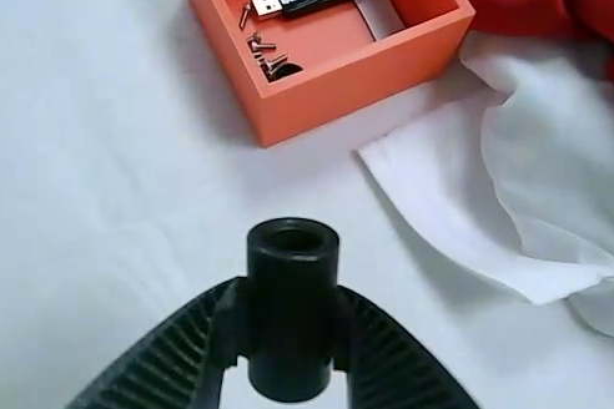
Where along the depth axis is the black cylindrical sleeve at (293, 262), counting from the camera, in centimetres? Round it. 12
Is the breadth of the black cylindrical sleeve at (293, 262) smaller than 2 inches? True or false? true
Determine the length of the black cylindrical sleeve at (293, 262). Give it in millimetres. 44
